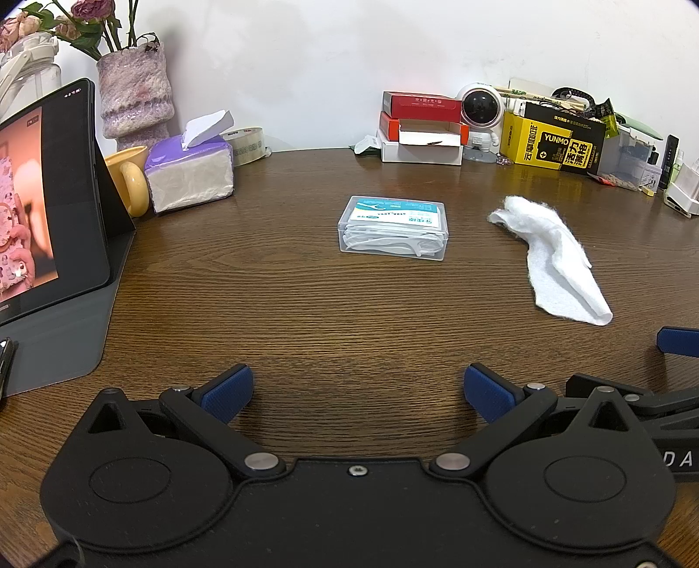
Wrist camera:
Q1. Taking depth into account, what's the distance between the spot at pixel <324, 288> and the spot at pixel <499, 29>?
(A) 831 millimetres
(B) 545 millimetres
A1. (B)

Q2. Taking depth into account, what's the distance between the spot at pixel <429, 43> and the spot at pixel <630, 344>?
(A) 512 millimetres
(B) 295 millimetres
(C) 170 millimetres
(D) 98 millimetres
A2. (A)

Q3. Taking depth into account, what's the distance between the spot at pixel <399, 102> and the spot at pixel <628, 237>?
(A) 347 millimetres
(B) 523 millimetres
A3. (A)

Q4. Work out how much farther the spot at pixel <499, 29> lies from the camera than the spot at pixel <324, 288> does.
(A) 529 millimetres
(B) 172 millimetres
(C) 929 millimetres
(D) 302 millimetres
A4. (B)

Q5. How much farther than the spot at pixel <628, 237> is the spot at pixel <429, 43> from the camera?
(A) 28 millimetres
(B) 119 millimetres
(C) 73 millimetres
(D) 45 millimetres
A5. (B)

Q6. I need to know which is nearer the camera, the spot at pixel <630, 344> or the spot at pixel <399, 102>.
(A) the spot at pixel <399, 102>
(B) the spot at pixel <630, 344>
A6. (B)

